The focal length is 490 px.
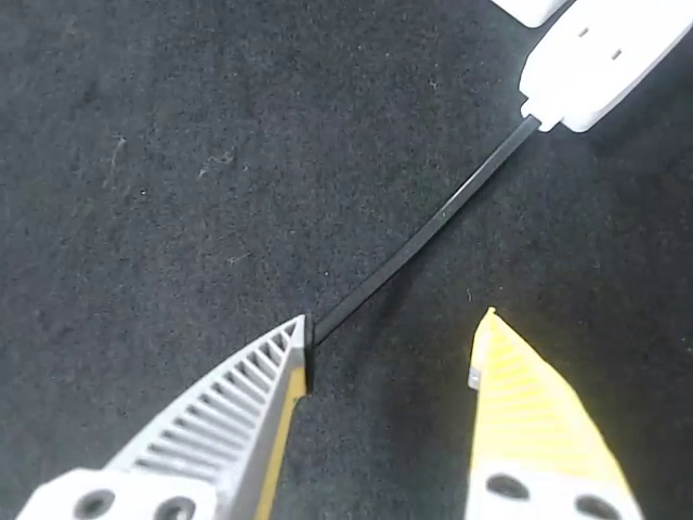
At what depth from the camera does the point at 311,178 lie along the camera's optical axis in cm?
17.1

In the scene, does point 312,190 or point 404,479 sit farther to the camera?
point 312,190

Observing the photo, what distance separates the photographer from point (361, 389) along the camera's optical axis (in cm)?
15.4

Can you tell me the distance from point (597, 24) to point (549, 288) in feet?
0.258

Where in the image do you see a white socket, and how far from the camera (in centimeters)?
(596, 60), 14.4 centimeters

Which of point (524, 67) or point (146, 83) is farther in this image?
point (146, 83)

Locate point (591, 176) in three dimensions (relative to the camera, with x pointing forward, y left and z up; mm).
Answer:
(156, -81, 25)

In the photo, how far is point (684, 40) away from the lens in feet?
0.528

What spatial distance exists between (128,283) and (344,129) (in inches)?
3.67

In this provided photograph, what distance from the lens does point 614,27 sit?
0.467 ft

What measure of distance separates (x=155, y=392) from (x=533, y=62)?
0.528 feet

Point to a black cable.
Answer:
(433, 228)

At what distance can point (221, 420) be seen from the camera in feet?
0.300

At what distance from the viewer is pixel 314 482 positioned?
150mm

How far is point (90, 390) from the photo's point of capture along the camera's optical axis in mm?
167

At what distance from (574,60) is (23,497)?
22.3 centimetres

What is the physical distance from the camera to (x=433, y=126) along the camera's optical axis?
0.551ft

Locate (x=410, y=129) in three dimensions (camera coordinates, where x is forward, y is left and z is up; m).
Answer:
(0.169, -0.026, 0.043)

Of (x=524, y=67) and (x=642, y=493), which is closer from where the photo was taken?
(x=642, y=493)
